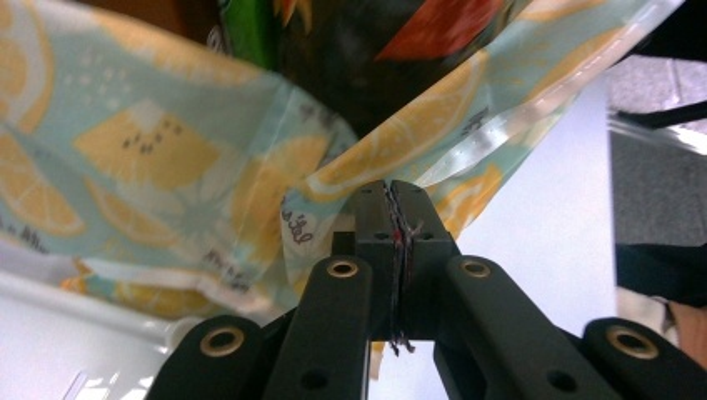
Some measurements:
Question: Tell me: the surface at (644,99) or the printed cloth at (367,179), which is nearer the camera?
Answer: The printed cloth at (367,179)

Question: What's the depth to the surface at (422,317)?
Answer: 8.2 cm

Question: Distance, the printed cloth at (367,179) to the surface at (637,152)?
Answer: 123.6 cm

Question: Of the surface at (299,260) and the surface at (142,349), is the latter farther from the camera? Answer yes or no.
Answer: Yes

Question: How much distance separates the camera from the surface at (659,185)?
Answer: 98.6 cm

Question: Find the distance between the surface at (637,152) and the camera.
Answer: 103.7 cm

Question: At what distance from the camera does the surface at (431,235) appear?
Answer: 8.2 cm

